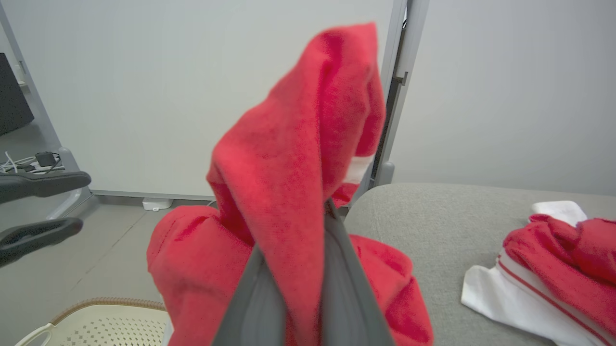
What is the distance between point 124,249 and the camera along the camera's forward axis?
0.702 m

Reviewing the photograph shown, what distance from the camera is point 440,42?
0.553 metres

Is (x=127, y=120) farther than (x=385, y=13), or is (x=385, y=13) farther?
(x=127, y=120)

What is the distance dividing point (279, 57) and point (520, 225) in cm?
58.0

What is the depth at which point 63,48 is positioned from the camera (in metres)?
0.580

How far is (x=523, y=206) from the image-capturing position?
1.172 feet

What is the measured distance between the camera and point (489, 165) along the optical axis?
71.9cm

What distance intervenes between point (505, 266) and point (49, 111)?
1.096m

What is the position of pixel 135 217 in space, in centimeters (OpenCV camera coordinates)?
(-60.3, 16.8, 82.2)

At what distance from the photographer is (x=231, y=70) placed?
1.985ft

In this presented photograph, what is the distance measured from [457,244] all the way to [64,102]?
101.2cm

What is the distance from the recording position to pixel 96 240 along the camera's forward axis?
0.723m

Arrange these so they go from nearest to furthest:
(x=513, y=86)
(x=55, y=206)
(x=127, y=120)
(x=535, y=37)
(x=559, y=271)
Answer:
(x=559, y=271) → (x=535, y=37) → (x=513, y=86) → (x=127, y=120) → (x=55, y=206)

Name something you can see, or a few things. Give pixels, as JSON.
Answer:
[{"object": "red garment", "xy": [298, 143]}]

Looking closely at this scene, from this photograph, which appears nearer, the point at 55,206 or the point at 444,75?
the point at 444,75

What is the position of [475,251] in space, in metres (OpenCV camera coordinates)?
(0.206, 0.098, 0.279)

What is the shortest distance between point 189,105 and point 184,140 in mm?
116

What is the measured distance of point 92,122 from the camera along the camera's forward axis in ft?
2.247
